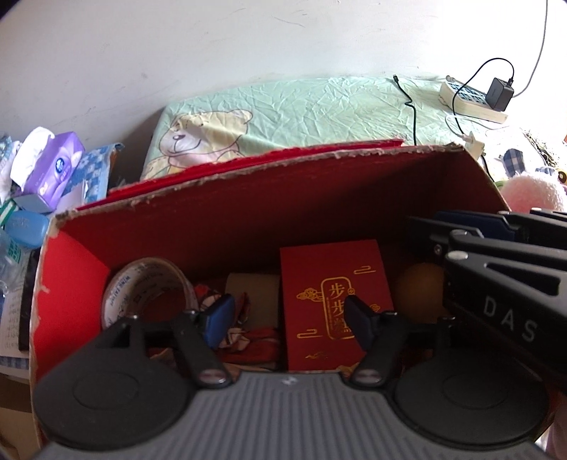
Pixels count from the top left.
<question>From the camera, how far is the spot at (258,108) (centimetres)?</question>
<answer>39.9 cm.</answer>
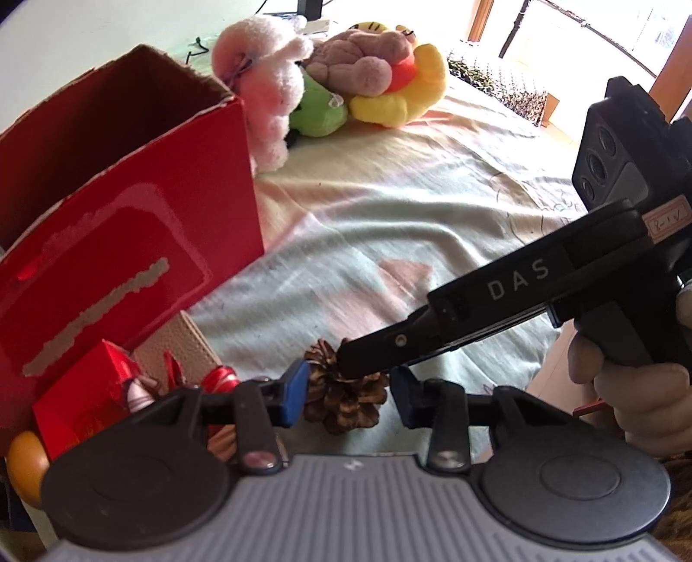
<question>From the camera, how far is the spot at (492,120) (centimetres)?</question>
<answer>38.5 cm.</answer>
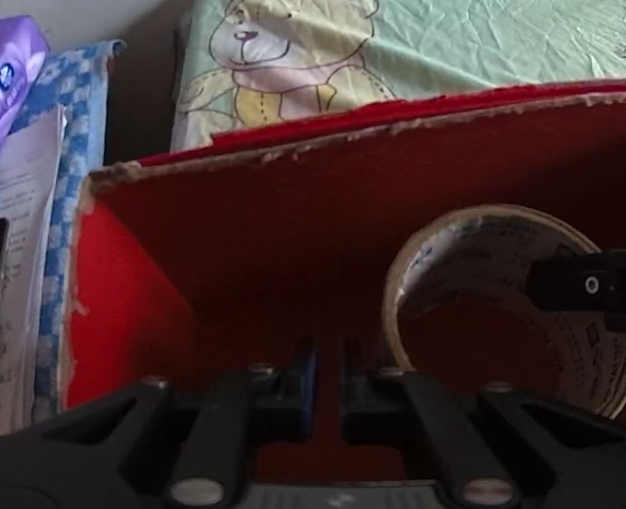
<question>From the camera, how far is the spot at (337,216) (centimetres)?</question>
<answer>20.6 cm.</answer>
